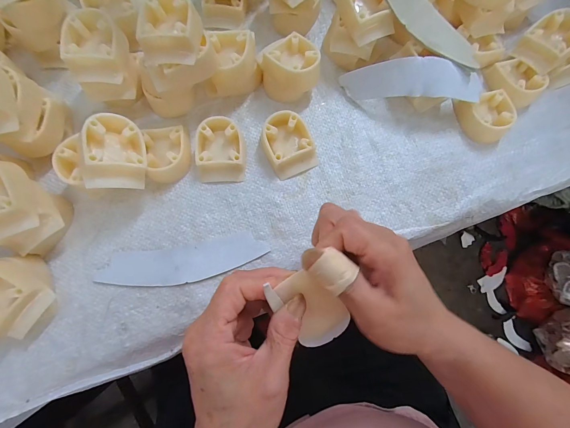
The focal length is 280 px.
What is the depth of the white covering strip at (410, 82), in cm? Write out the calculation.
Endpoints: (339, 77), (481, 80)
Physical size ≈ 14.6 cm
Apparent size = √((481 − 339)² + (80 − 77)²) = 142 px
Depth = focal length × physical size ÷ apparent size = 280 × 14.6 ÷ 142 = 28.8 cm
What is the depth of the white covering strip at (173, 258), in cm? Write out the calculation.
Endpoints: (94, 277), (270, 248)
Physical size ≈ 16.7 cm
Apparent size = √((270 − 94)² + (277 − 248)²) = 178 px
Depth = focal length × physical size ÷ apparent size = 280 × 16.7 ÷ 178 = 26.3 cm
